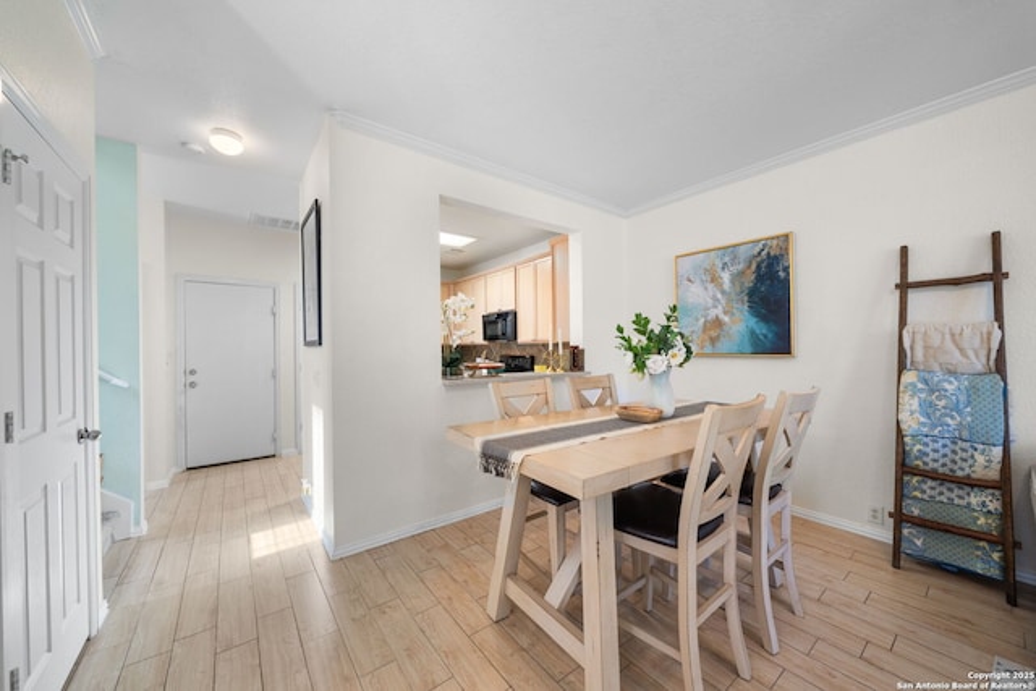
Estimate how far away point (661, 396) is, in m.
1.912
